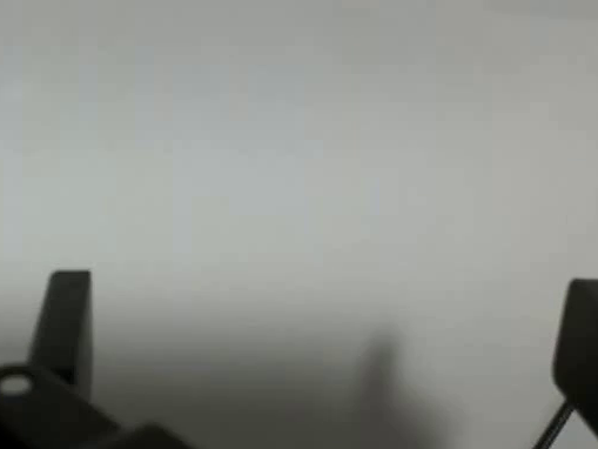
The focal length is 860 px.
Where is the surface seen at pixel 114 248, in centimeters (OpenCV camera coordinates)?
(-4.4, 0.6, 20.3)

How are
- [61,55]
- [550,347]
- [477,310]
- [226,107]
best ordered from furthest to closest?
[550,347], [477,310], [226,107], [61,55]

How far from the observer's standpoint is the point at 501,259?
11.23 inches

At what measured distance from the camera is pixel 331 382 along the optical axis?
0.843ft

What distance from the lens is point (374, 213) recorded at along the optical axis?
0.249 m

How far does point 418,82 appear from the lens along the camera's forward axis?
245mm

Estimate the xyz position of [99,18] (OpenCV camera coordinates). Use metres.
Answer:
(-0.044, -0.046, 0.185)

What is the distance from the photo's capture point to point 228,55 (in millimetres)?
207

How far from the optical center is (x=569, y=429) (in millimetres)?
332

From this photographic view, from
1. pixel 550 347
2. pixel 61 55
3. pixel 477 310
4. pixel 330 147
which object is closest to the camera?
pixel 61 55

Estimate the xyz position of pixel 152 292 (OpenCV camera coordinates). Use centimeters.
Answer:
(-3.7, 1.7, 21.2)

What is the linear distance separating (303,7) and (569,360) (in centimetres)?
10.5

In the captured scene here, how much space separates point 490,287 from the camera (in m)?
0.286

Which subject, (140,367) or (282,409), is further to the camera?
(282,409)

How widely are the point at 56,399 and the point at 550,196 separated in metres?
0.214

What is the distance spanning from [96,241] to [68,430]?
102 mm

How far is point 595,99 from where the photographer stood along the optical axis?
11.40 inches

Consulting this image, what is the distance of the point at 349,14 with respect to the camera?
225 millimetres

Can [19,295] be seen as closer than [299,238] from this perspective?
Yes

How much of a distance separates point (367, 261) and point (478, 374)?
0.069 meters

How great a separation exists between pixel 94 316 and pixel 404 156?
10.0 cm

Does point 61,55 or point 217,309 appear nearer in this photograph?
point 61,55
